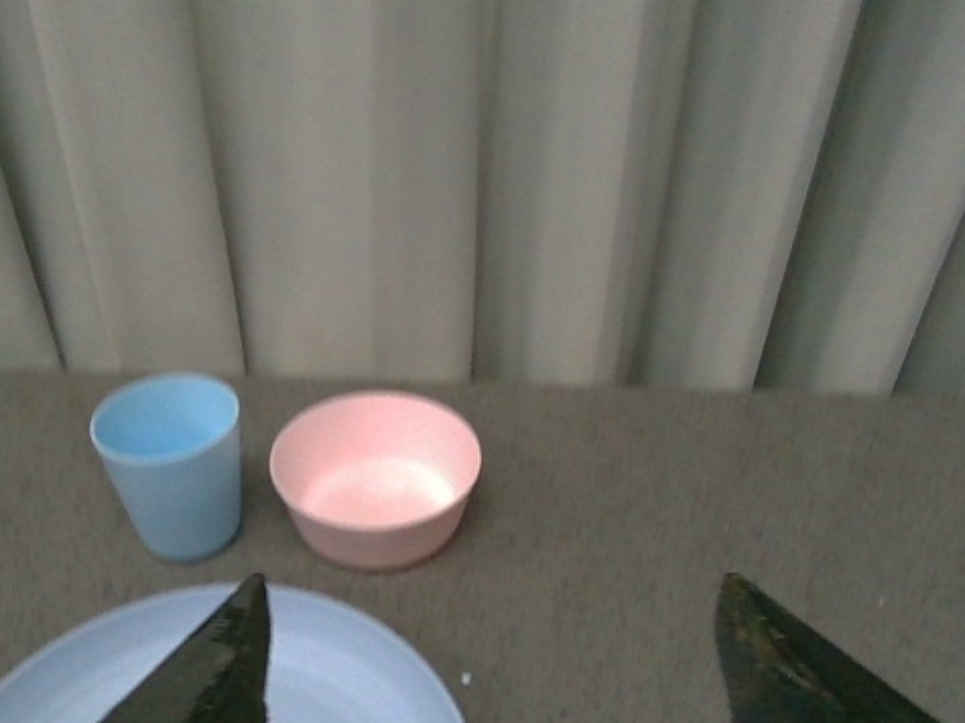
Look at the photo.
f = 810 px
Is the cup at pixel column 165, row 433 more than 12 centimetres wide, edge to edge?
nope

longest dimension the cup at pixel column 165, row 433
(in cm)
10.3

